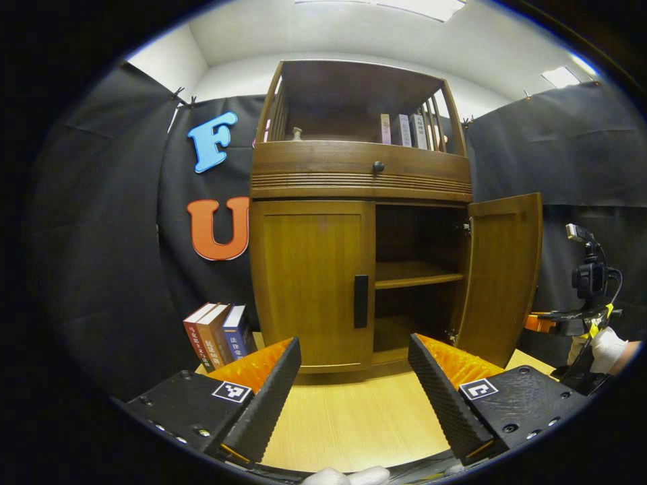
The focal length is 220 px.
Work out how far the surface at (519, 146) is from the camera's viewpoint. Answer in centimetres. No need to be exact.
approximately 69 cm

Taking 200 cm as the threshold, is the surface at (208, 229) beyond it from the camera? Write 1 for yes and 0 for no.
0

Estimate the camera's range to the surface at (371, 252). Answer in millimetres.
approximately 474 mm

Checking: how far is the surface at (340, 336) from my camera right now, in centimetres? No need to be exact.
approximately 49 cm

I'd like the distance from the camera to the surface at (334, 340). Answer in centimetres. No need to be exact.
approximately 49 cm

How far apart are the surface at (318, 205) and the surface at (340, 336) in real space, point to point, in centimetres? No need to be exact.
approximately 36 cm

